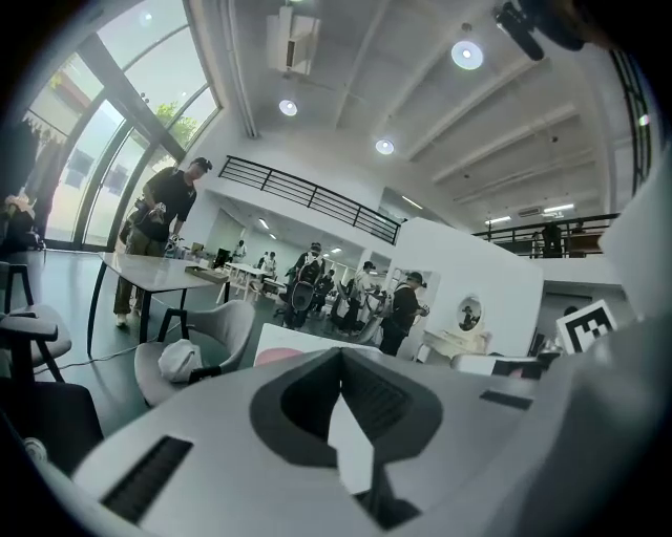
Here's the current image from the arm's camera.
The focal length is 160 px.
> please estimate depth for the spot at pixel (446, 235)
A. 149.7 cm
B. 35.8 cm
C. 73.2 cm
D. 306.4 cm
D.
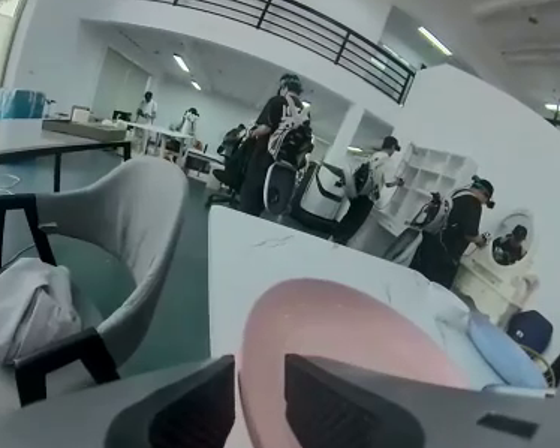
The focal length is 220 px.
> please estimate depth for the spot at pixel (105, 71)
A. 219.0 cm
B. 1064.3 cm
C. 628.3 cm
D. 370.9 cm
D.
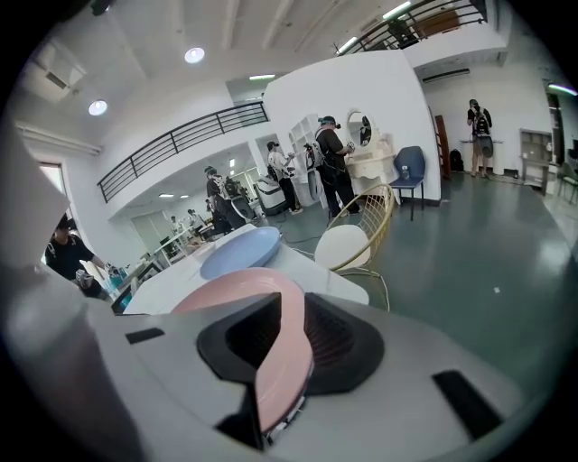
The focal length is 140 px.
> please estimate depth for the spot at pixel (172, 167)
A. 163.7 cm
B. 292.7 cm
B.
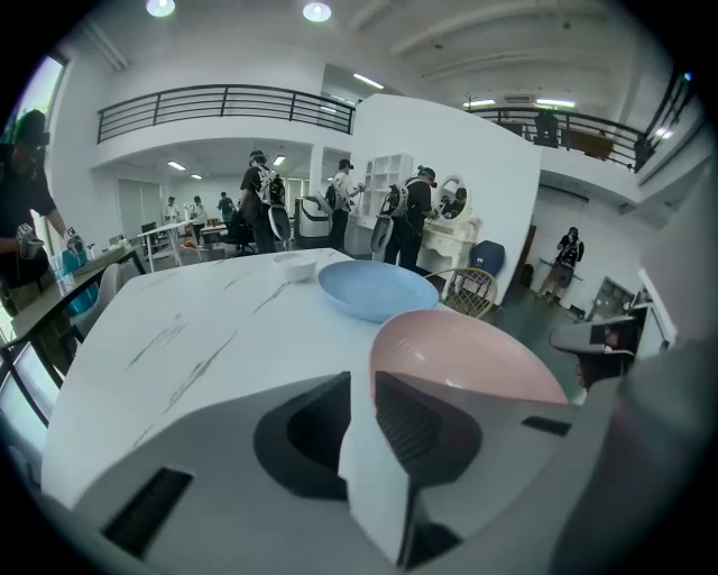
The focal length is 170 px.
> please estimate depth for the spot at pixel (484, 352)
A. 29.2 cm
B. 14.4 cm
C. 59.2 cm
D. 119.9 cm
B.
